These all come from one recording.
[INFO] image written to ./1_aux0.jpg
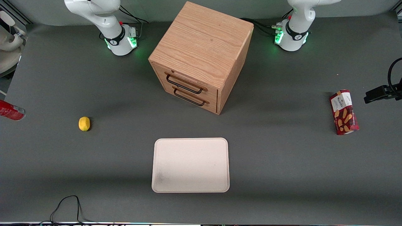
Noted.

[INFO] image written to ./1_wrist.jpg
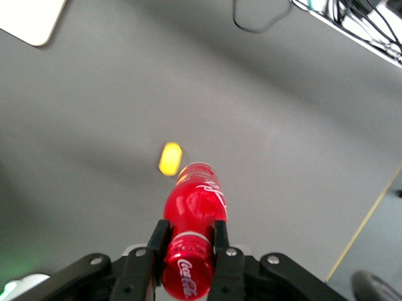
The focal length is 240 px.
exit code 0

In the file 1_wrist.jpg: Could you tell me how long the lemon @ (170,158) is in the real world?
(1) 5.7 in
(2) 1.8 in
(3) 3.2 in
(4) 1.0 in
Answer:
(3) 3.2 in
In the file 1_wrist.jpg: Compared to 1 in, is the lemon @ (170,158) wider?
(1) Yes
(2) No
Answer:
(1) Yes
